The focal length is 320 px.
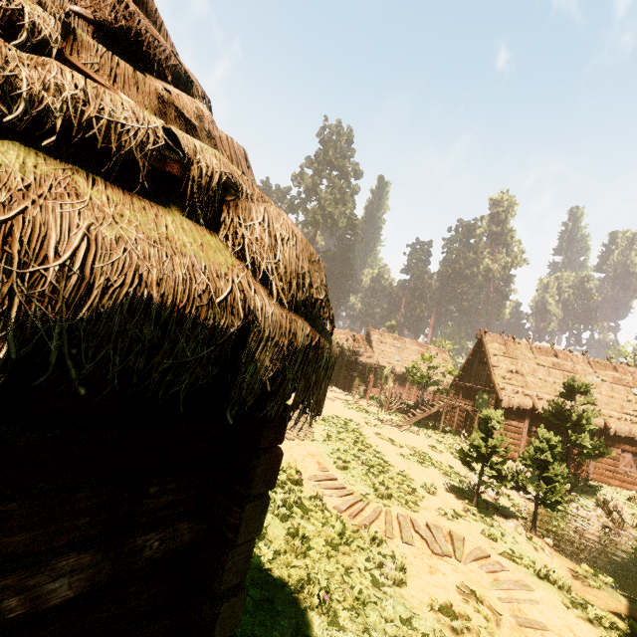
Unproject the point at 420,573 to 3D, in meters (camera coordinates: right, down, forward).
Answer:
(2.20, 5.51, 6.88)

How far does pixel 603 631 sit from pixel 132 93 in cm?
1227

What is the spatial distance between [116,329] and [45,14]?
5.66ft

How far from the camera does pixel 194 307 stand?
140 cm

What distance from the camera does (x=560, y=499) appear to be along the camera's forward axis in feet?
34.4

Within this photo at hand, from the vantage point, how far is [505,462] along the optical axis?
36.9ft

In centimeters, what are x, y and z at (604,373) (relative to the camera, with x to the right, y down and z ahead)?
(1984, 383, 2208)

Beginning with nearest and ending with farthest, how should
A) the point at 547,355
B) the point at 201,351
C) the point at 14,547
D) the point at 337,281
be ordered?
the point at 201,351 → the point at 14,547 → the point at 547,355 → the point at 337,281

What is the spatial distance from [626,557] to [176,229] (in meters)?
20.3

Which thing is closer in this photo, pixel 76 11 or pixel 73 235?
pixel 73 235

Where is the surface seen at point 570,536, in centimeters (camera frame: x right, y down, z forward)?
(1077, 932, 1359)

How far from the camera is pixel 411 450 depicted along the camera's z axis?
1658cm

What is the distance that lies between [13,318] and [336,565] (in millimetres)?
7346

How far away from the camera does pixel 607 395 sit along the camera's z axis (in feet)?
68.0

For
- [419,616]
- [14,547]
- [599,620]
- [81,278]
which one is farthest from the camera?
[599,620]

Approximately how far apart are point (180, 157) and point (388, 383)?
2675 centimetres

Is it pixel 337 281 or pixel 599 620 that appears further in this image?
pixel 337 281

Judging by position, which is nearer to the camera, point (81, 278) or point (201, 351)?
point (81, 278)

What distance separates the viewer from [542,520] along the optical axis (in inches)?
564

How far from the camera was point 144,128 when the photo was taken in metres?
1.50

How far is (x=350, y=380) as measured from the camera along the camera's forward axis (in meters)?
31.8

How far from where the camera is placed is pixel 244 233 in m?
1.88

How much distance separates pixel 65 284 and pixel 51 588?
6.10 ft
